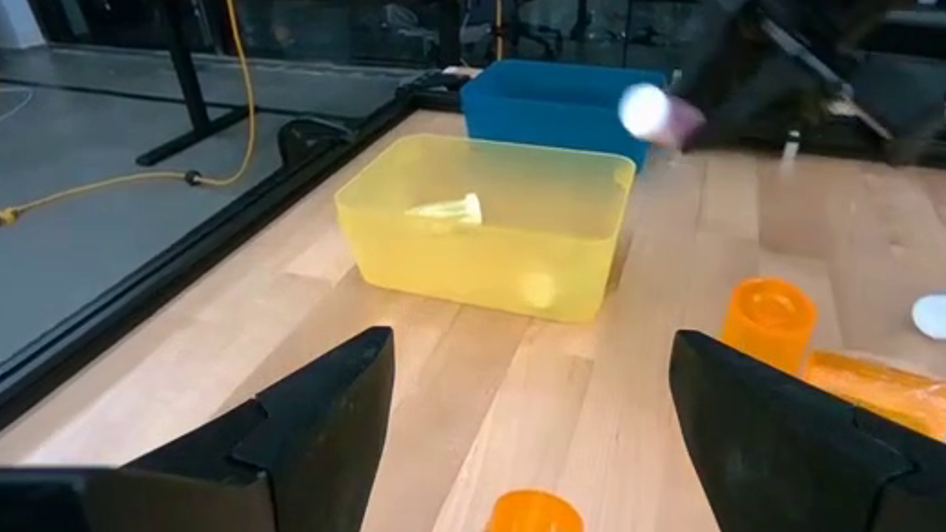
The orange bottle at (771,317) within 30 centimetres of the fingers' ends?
Yes.
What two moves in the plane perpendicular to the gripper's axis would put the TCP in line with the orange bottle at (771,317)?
13.7 centimetres to the right, then 7.7 centimetres down.
